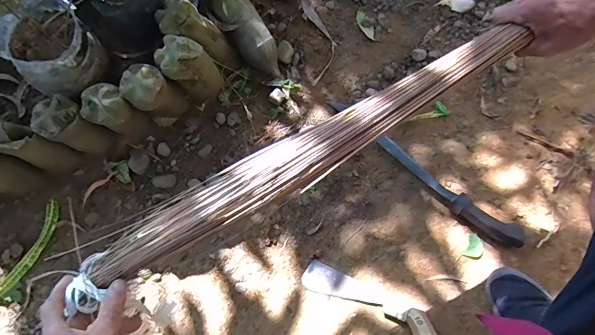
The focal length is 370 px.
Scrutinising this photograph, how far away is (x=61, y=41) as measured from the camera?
28.62 inches

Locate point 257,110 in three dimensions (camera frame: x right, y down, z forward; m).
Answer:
(-0.100, -0.142, 0.913)

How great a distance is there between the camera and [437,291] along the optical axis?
0.723m

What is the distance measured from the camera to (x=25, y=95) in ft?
2.652

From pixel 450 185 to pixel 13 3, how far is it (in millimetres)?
918

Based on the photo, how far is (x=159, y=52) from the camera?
734mm

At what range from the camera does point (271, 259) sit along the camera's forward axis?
0.799 meters

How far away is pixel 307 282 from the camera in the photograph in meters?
0.762

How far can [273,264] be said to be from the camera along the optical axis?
0.794 metres

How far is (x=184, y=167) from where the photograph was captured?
0.858 meters

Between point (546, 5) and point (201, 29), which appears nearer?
point (546, 5)

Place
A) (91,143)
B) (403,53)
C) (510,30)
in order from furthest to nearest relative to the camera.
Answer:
(403,53) > (91,143) > (510,30)

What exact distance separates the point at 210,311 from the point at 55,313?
15.32 inches

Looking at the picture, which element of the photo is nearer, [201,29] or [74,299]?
[74,299]

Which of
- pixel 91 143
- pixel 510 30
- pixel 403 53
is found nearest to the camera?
pixel 510 30

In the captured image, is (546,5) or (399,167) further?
(399,167)

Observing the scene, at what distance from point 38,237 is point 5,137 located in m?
0.224

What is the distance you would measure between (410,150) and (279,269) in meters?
0.412

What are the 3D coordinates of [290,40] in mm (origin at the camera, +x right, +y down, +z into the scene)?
(-19, -340, 978)

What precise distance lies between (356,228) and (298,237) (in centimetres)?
13.0

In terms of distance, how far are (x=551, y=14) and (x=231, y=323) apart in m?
0.737

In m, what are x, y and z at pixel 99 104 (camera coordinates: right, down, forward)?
(-0.386, -0.122, 0.715)

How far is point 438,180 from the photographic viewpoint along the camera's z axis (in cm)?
82.3
